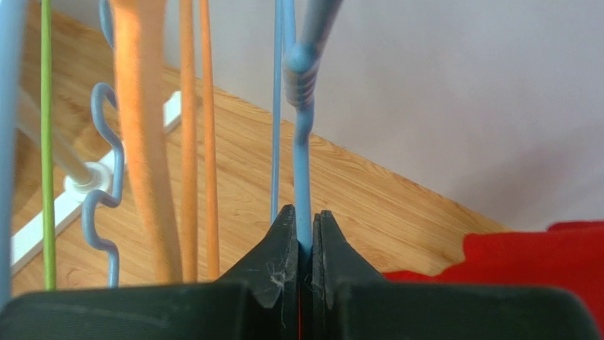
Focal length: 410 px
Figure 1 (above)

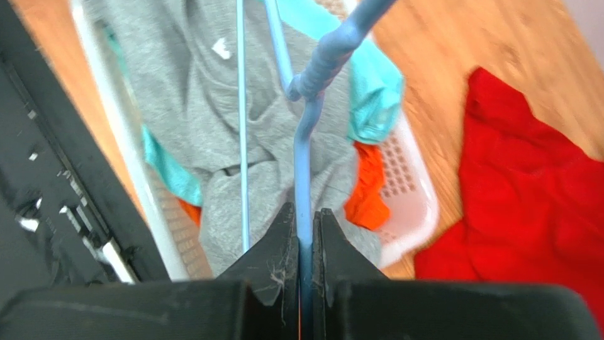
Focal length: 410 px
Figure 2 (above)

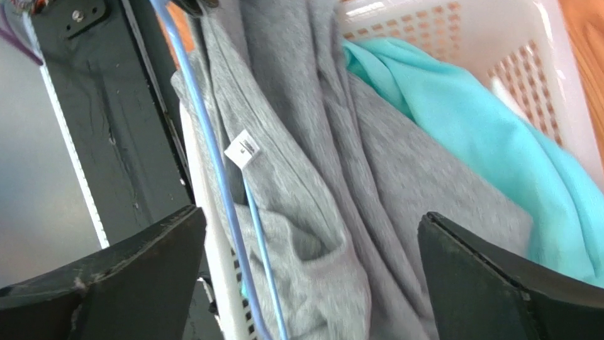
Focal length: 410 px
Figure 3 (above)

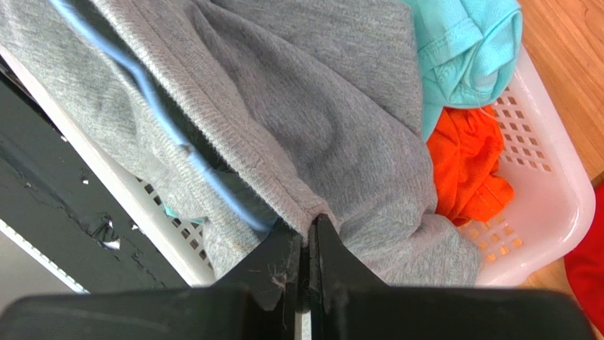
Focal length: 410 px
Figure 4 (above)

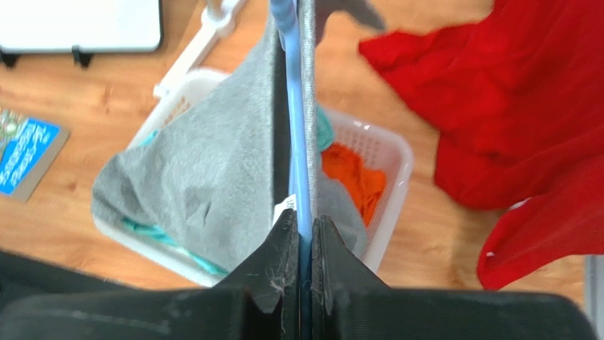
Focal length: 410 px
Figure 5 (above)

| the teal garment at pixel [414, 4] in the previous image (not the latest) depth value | 22 cm |
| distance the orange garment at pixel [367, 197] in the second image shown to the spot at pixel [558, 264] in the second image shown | 25 cm |
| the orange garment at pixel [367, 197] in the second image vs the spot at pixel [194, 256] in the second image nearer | the spot at pixel [194, 256] in the second image |
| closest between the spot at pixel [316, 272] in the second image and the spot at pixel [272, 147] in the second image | the spot at pixel [316, 272] in the second image |
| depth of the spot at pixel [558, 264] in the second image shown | 48 cm |
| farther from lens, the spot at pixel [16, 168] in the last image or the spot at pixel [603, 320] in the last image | the spot at pixel [16, 168] in the last image |
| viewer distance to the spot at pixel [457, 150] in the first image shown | 52 cm |
